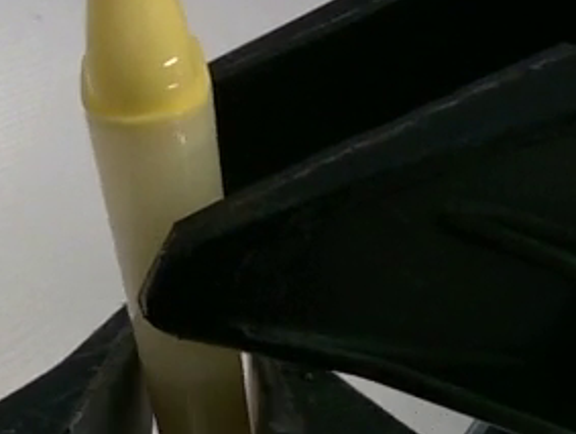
1. Let me know whether the point at 440,113 is farther from the camera than 5 centimeters.
Yes
2. What is the distance between the point at 147,106 and the point at 169,414, measured point to point?
5.4 centimeters
3. Can you tell how far the point at 515,382 is from the camera?
10.7 centimeters
4. Check whether the point at 169,414 lies at a greater depth than the point at 147,106.
Yes
5. How far into the scene is the point at 485,111, counting from the camera?
9.1 centimeters
6. How distant is the point at 308,359 from the point at 515,382?
2.9 centimeters
7. Range to the point at 308,359?
9.8 centimeters
8. Estimate depth: the point at 288,147.
11.7 centimeters
